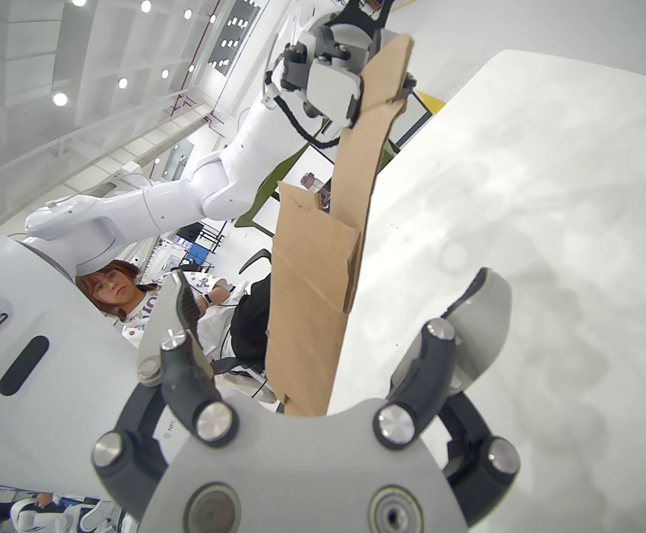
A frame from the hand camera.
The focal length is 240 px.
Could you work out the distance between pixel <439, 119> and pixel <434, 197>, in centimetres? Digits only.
21
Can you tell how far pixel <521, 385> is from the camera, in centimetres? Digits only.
20
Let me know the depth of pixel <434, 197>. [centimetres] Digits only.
40
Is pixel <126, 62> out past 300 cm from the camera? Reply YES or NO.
YES
